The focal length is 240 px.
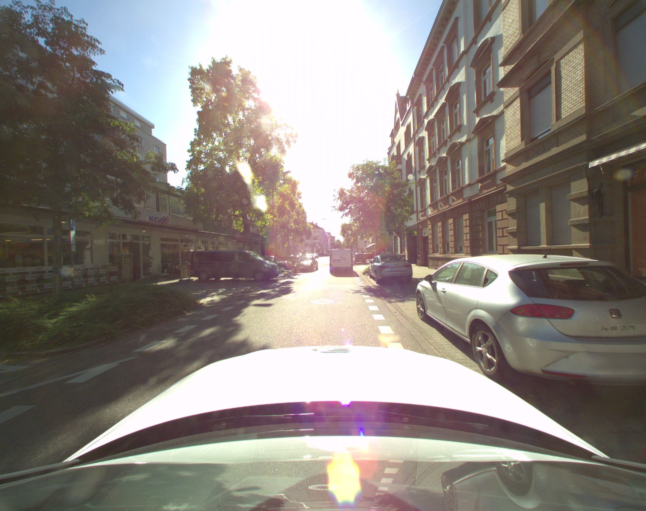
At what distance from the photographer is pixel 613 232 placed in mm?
6545

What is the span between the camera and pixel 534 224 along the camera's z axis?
9314 mm

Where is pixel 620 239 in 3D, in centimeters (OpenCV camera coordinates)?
(787, -38, 648)

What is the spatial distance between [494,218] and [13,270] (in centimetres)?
2148

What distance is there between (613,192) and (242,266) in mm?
15408

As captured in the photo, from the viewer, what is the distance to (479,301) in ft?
10.2

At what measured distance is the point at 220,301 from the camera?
878 centimetres

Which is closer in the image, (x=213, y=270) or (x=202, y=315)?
(x=202, y=315)

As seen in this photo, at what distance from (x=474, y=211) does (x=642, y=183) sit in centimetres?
710

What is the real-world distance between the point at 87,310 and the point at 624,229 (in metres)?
13.5

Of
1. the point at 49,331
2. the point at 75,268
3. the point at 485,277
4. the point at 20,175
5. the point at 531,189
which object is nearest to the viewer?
the point at 485,277

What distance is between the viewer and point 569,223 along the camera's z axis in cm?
747

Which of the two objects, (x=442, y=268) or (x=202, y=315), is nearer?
(x=442, y=268)

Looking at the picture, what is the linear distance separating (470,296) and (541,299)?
2.86 ft

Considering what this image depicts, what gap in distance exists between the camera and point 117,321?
5.39 meters

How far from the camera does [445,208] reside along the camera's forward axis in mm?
16126

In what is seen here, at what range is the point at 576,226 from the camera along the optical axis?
7.36 m

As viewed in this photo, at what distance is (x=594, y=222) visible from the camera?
6.90 m

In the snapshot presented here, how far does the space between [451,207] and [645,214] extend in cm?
951

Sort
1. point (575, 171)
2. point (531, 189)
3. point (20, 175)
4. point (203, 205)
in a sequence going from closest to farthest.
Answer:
1. point (20, 175)
2. point (575, 171)
3. point (531, 189)
4. point (203, 205)

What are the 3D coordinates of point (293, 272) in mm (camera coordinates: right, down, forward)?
(-2908, 1592, 20773)

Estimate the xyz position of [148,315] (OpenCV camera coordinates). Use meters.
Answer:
(-4.29, 1.44, 5.79)

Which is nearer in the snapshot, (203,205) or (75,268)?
(75,268)
